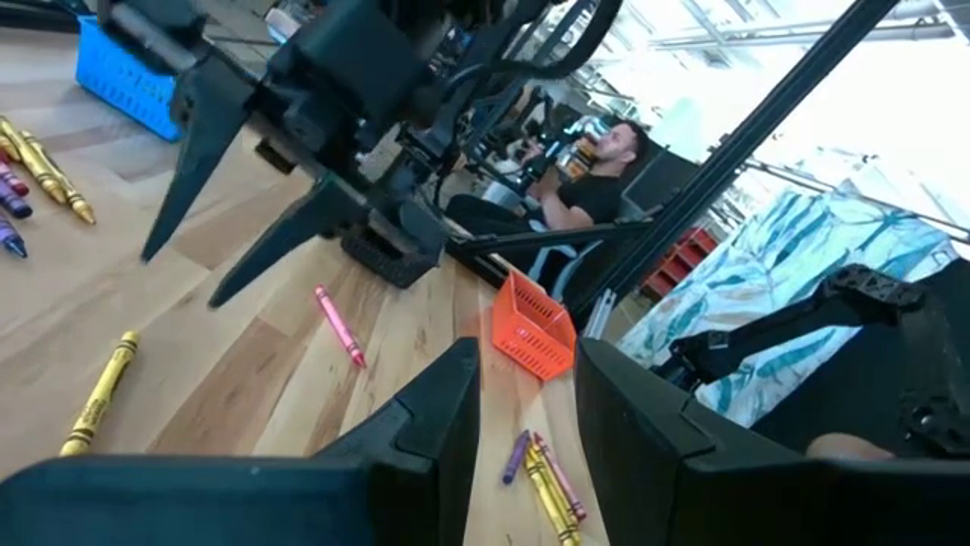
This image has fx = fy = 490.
What's the end-effector-frame vertical offset between the gripper's line and the yellow crayon at x=85, y=426 in inches? No need to be exact.
=> down: 3
What lateral offset do the fingertips have to make up to be aligned with the pink crayon at x=341, y=331 in inches? No need to be exact.
=> left: 5
Does the end effector need a leftward or rightward shift to align with the yellow crayon at x=85, y=426?
=> left
How far in the gripper's pointing direction does the pink crayon at x=341, y=331 lie beyond the fingertips in inches? No need to be exact. Number only.
=> 11
By how much should the gripper move forward to bring its tips level with the yellow crayon at x=85, y=426 in inches? No need to be exact. Number only.
=> 4
